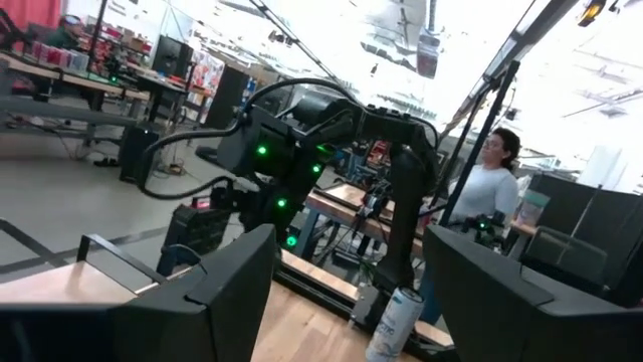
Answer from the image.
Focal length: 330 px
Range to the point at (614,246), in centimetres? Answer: approximately 298.7 centimetres
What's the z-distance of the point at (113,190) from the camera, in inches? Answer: approximately 118.3 inches
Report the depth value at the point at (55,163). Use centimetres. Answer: approximately 307.0 centimetres
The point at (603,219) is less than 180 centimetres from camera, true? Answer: no
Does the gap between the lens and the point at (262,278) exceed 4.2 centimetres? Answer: yes
